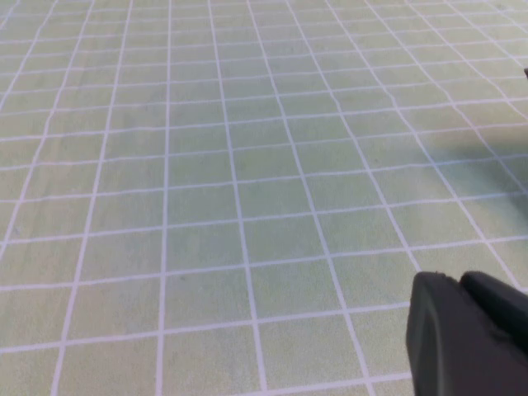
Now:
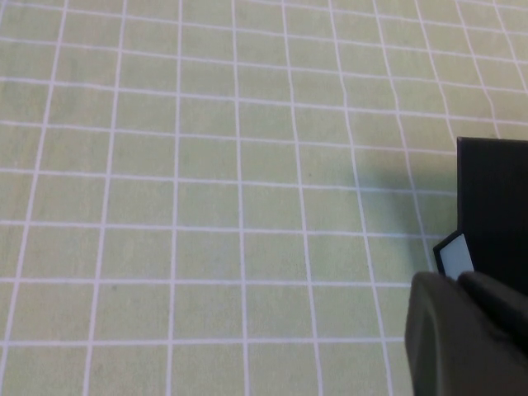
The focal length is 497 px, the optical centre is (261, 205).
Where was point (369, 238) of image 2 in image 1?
[463, 201]
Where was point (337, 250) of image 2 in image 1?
[429, 216]
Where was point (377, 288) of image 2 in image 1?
[492, 243]
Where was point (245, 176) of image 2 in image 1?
[307, 170]
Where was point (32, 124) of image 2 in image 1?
[89, 161]
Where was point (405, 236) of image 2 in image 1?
[505, 194]
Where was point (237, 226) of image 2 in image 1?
[308, 210]
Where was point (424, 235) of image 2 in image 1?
[526, 191]
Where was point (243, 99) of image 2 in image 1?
[291, 116]
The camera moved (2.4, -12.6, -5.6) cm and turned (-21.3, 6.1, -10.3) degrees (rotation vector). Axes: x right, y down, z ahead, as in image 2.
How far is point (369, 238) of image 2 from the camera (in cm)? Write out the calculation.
Same point in image 1: (463, 201)
Lens distortion: small
With the camera's turn undone = (463, 201) rotated by (21.3, -6.1, 10.3) degrees = (428, 45)
Parallax in y = 45 - 238 = -193 px
Pixels from centre = 45 - 205 = -160 px
Depth = (focal length * move down - pixels from centre * move ahead) / parallax = (497 * (-12.6) - (-160) * (-5.6)) / (-193) = (-6262.2 - 896) / (-193) = -7158.2 / (-193) = 37.1 cm
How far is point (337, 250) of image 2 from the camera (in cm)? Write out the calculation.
Same point in image 1: (429, 216)
Lens distortion: small
With the camera's turn undone = (429, 216) rotated by (21.3, -6.1, 10.3) degrees = (391, 54)
Parallax in y = 54 - 250 = -196 px
Pixels from centre = 54 - 205 = -151 px
Depth = (focal length * move down - pixels from centre * move ahead) / parallax = (497 * (-12.6) - (-151) * (-5.6)) / (-196) = (-6262.2 - 845.6) / (-196) = -7107.8 / (-196) = 36.3 cm
